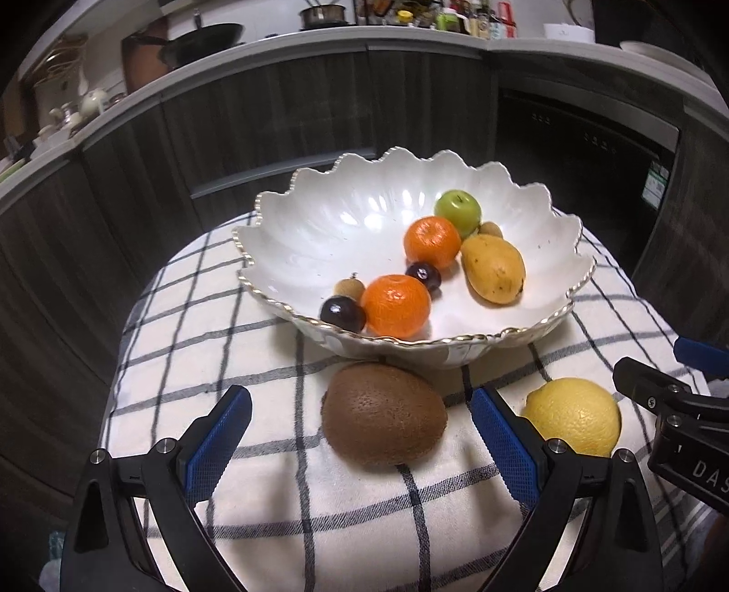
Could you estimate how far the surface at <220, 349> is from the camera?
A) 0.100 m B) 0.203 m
B

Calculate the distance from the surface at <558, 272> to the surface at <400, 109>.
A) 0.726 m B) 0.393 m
A

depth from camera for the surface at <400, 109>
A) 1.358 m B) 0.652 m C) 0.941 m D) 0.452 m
B

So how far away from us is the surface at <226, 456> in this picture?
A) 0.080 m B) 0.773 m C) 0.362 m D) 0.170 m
A

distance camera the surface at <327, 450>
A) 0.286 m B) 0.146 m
B

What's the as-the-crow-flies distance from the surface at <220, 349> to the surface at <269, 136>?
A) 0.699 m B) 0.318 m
A

